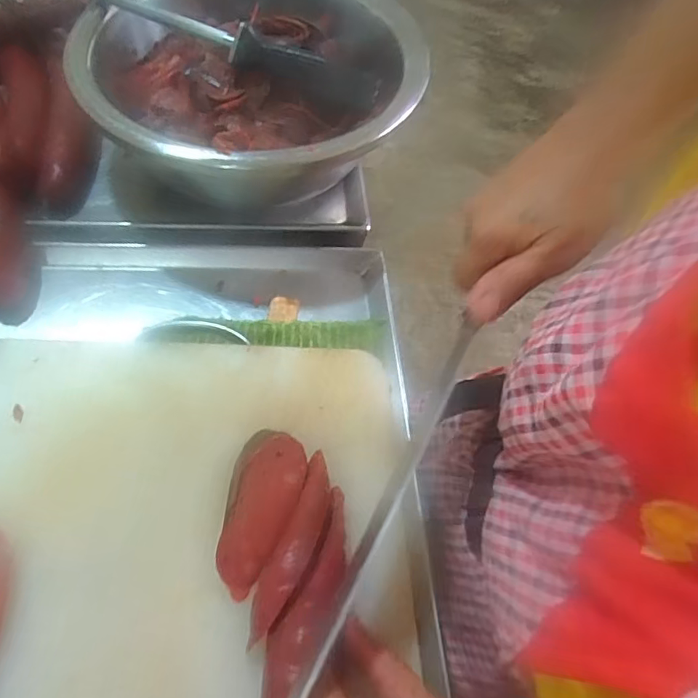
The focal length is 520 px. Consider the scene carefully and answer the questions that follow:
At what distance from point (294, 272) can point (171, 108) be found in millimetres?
170

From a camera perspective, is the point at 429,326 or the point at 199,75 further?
the point at 429,326

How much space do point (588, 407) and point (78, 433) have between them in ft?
0.941

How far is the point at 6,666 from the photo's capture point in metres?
0.270

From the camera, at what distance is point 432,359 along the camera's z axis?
4.805 ft

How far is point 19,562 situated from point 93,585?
0.044m

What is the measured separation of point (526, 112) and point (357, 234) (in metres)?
2.112

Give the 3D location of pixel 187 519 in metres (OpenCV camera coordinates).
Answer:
(-0.100, 0.103, 0.318)

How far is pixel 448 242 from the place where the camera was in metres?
1.652

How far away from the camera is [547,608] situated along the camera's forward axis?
0.744 ft

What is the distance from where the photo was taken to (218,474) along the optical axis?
33.2cm

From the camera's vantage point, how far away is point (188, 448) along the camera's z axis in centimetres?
33.2

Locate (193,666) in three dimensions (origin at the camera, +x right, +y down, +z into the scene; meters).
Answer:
(-0.086, 0.171, 0.291)

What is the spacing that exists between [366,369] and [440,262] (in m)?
1.290

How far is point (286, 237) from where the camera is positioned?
1.423 feet

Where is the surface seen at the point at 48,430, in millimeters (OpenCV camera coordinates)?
(-195, 53, 317)

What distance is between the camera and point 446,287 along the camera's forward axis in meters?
1.578

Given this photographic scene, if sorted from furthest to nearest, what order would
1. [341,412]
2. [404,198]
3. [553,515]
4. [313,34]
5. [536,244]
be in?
[404,198] > [313,34] > [341,412] > [536,244] > [553,515]

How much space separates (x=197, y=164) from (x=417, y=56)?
0.235m

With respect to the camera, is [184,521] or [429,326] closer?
[184,521]

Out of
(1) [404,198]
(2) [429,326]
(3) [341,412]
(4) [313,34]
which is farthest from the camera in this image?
(1) [404,198]

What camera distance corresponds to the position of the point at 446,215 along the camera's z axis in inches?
65.43

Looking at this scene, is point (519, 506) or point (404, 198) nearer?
point (519, 506)
